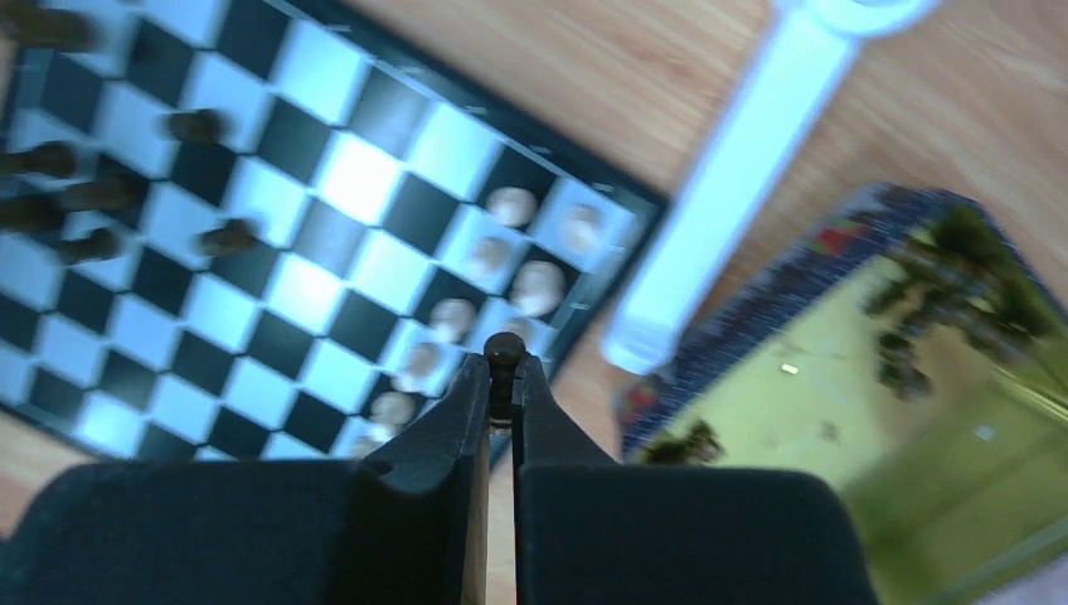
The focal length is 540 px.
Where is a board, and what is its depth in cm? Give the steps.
Pixel: (187, 353)
Endpoints: (48, 230), (651, 230)
Size in pixels = 651 - 48 = 603 px
Real size ~ 28.7 cm
Distance from the camera = focal length * real size / size in pixels = 540 * 28.7 / 603 = 25.7 cm
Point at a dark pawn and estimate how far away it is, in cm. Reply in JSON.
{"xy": [98, 246], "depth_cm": 25.1}
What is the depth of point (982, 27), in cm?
22.0
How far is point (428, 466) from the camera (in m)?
0.075
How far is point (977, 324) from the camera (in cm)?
24.1
